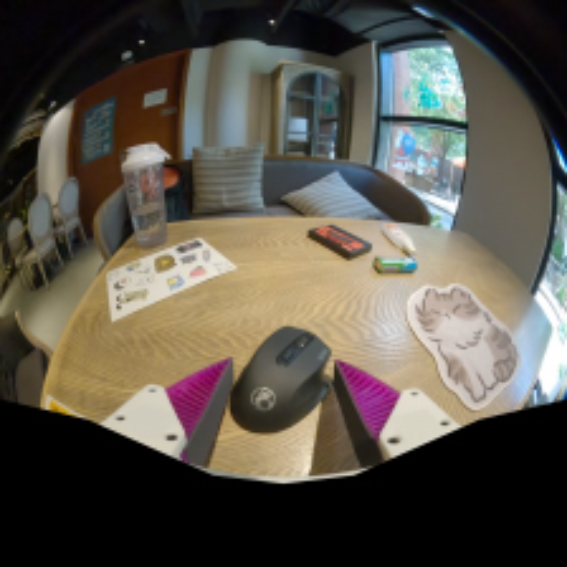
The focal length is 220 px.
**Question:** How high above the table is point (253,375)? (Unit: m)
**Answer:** 0.03 meters.

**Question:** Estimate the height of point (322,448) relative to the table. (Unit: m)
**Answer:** 0.00 meters.

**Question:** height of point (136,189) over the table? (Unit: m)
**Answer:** 0.14 meters.

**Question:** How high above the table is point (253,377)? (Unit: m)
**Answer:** 0.03 meters.

